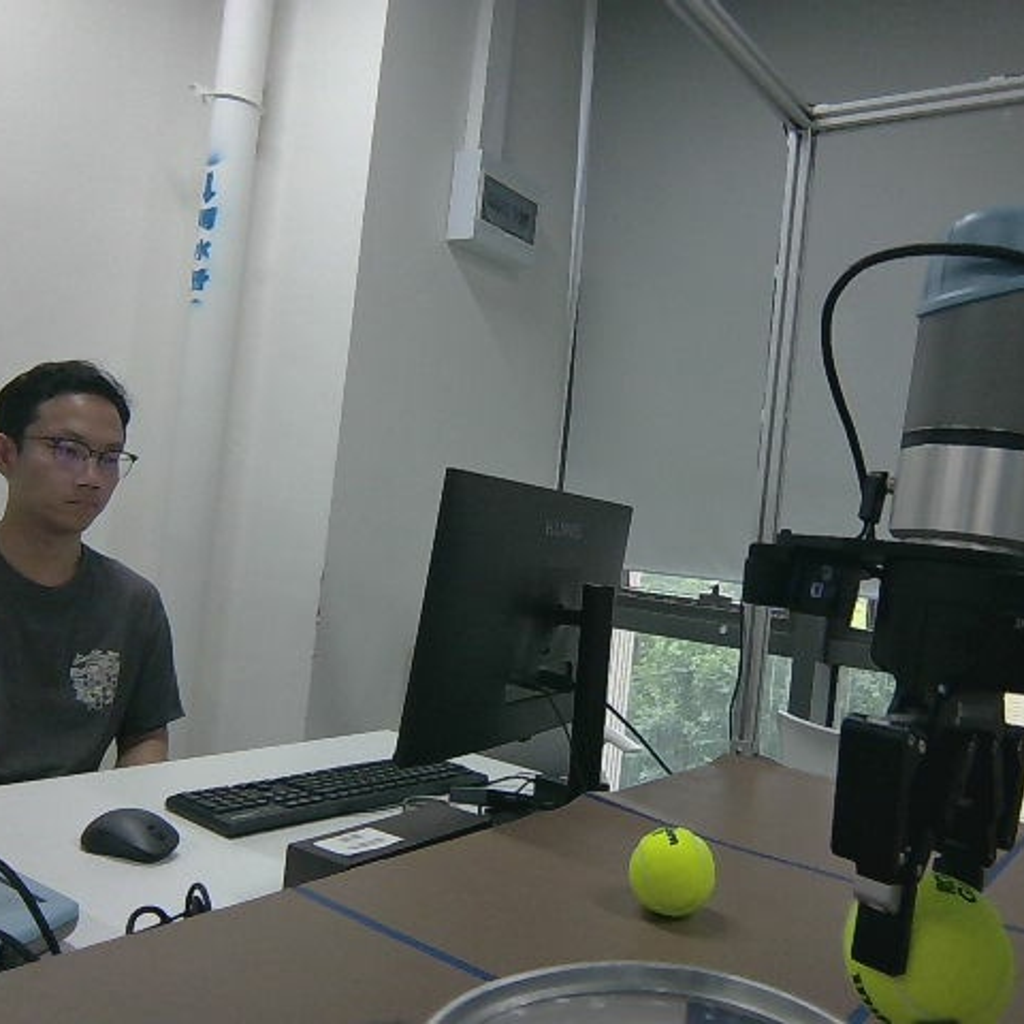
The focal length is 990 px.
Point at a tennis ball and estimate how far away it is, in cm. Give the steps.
Position in the image: (668, 862)
Edge pixels: (630, 871), (715, 871)
Size in the image = 715 - 630 = 85 px
Actual size: about 6.6 cm
Depth = focal length * actual size / size in the image = 990 * 6.6 / 85 = 76.9 cm
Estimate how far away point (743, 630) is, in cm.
137.3
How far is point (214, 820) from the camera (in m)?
1.151
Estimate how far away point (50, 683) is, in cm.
151.8
